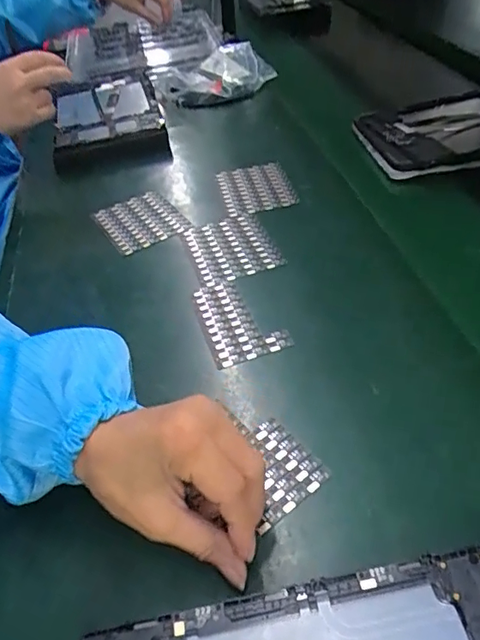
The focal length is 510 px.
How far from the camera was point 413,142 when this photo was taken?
0.640 m

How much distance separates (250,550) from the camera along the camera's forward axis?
0.270 meters

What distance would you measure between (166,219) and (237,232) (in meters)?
0.085

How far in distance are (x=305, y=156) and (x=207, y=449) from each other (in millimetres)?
598

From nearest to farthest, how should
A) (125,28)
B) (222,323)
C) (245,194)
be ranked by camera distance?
(222,323) → (245,194) → (125,28)

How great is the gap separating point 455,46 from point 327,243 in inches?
29.17

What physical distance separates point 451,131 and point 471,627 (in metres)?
0.615

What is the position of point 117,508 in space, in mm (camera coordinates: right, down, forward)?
(-67, 102, 275)

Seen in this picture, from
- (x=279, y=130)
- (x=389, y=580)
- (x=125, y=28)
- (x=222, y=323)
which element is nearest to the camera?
(x=389, y=580)

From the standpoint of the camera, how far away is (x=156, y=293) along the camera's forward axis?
0.477 metres

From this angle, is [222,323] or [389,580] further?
[222,323]

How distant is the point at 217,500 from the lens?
0.840ft

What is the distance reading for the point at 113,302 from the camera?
1.563ft

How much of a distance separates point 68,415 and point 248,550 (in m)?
0.126

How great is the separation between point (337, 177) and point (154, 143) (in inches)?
9.98

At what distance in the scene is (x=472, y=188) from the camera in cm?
60.6

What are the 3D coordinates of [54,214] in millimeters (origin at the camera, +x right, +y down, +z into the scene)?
(-245, -140, 673)

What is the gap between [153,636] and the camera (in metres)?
0.249

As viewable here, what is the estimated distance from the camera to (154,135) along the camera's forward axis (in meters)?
0.696

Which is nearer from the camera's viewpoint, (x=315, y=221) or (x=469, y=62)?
(x=315, y=221)

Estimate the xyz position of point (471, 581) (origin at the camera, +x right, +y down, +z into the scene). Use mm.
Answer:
(114, 129, 251)

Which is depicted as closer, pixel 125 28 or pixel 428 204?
pixel 428 204

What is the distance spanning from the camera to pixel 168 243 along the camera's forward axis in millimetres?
537
